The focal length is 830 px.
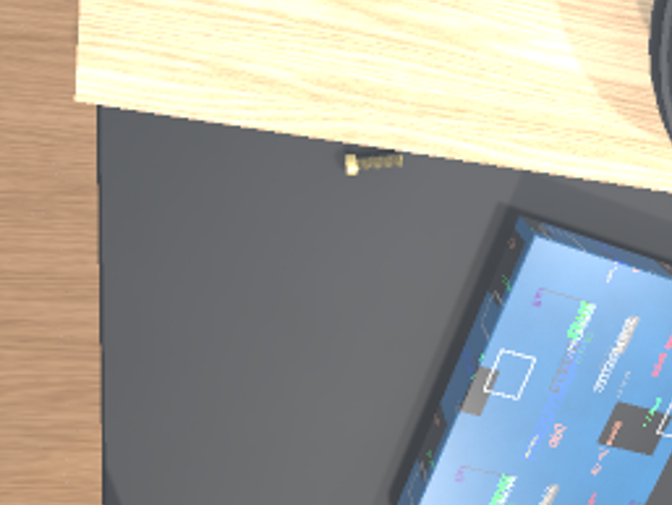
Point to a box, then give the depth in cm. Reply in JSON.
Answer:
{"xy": [563, 406], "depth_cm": 41.2}

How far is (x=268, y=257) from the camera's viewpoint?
406 mm

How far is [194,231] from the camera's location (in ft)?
1.310

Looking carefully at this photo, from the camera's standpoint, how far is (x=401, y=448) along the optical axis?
0.449 metres

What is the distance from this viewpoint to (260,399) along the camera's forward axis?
0.433 m

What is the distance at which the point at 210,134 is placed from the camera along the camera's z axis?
38.4 cm

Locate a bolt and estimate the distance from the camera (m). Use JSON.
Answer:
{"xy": [369, 163], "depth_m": 0.384}

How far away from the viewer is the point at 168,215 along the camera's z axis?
396 mm

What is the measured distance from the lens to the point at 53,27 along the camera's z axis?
1.215m

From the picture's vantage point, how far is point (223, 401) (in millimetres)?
432
